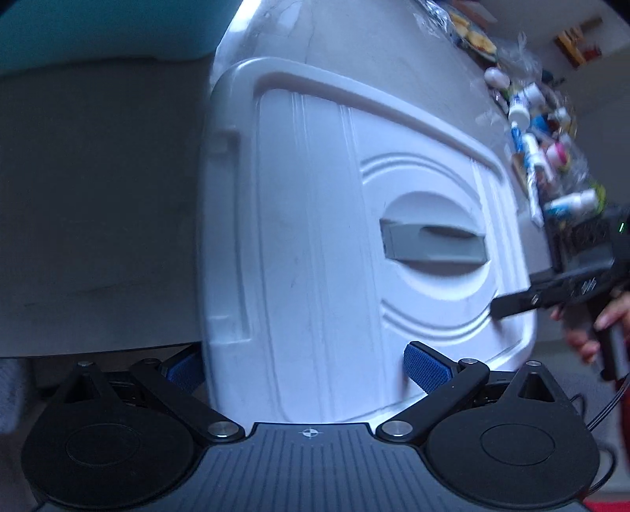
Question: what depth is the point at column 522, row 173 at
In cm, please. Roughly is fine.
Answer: 33 cm

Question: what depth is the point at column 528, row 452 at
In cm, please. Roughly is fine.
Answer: 4 cm

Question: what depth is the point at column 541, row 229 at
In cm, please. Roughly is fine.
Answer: 34 cm

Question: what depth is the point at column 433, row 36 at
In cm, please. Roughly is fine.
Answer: 31 cm

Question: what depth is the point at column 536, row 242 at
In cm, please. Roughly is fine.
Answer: 31 cm

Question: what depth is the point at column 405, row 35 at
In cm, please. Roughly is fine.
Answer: 25 cm

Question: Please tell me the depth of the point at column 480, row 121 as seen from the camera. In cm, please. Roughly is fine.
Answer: 28 cm

